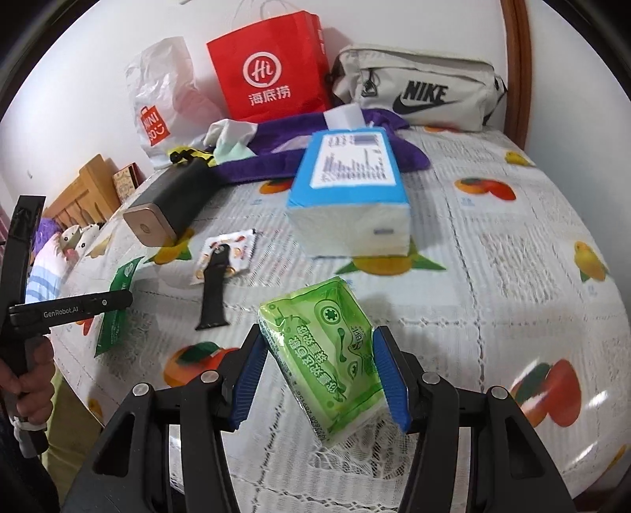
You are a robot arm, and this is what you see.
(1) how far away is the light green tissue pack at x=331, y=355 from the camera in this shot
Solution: 4.0 inches.
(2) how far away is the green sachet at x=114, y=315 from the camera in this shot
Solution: 6.7 inches.
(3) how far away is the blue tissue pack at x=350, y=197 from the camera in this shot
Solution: 6.4 inches.
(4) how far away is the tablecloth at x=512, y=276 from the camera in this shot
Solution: 6.2 inches.
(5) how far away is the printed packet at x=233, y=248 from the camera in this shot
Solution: 9.2 inches.
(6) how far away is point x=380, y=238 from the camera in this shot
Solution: 7.2 inches.
